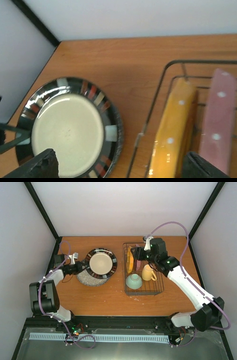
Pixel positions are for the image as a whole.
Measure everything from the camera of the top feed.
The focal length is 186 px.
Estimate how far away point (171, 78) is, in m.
0.462
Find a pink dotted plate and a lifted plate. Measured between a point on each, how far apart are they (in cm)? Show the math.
Pink dotted plate: at (215, 118), depth ~ 18.7 cm
Lifted plate: at (68, 134), depth ~ 36.7 cm
Difference in the image plane ~ 20.4 cm
Depth difference = 36.7 - 18.7 = 18.0 cm
Straight-line distance = sqrt(difference in the image plane**2 + depth difference**2) = sqrt(20.4**2 + 18.0**2) = 27.2 cm
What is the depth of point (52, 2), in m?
0.626
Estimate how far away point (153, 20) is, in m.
0.527
